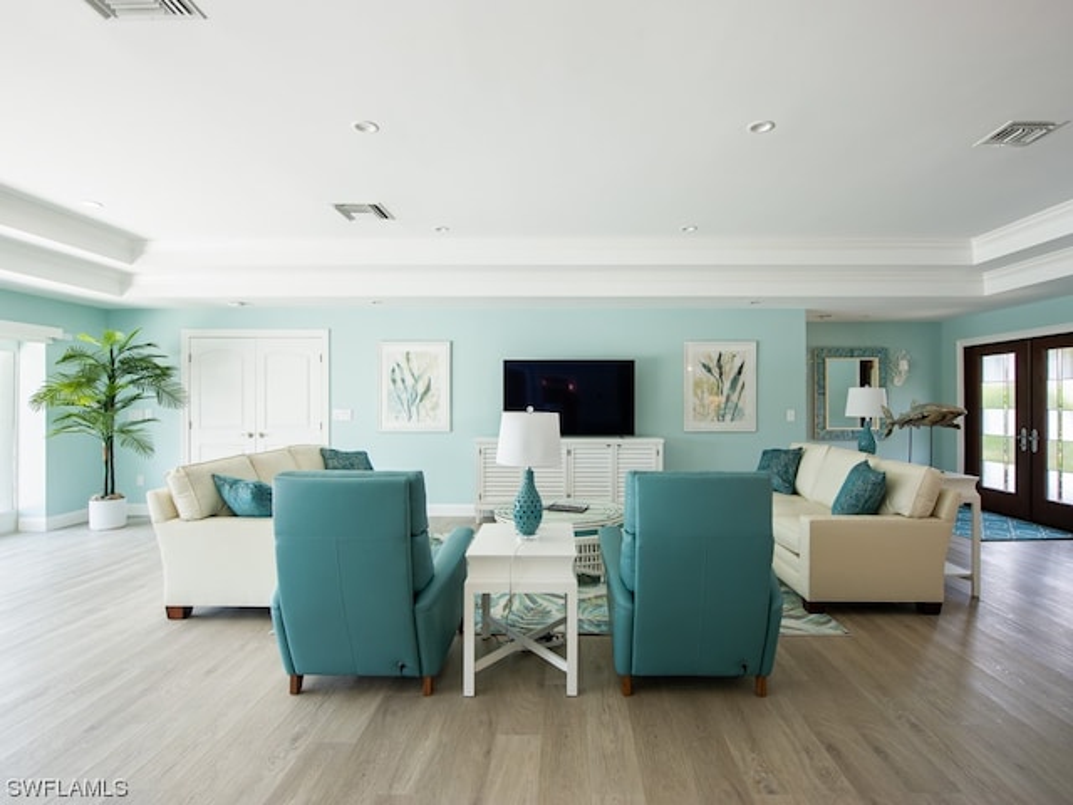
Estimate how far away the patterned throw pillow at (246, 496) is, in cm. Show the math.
Opposite edges: (215, 487), (272, 496)
Real size ≈ 34.8 cm
Size in the image = sqrt((272 - 215)^2 + (496 - 487)^2) = 58 px
Focal length ≈ 560 px
Distance = focal length * real size / size in the image = 560 * 34.8 / 58 = 336.0 cm
